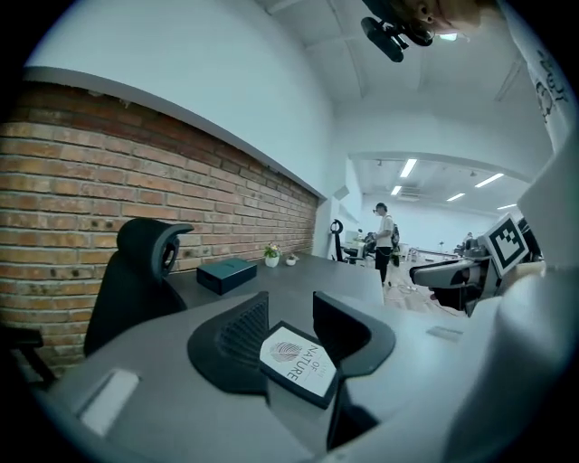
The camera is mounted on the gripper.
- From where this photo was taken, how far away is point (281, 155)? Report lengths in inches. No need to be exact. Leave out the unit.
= 33
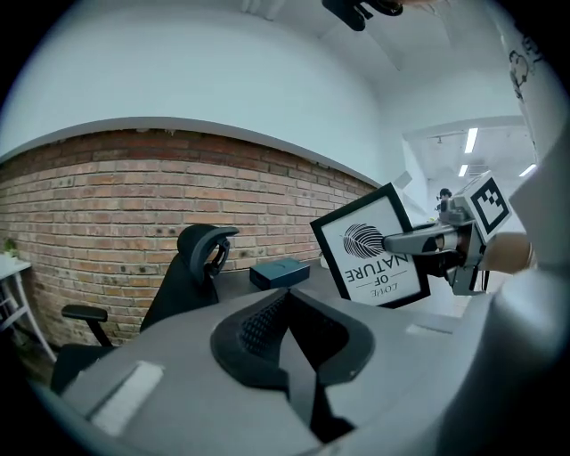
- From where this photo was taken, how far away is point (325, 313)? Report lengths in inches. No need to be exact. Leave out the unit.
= 3
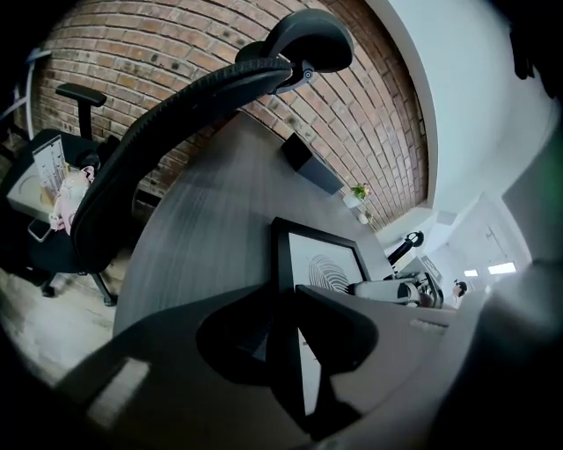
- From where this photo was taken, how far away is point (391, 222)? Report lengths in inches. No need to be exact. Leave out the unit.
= 49
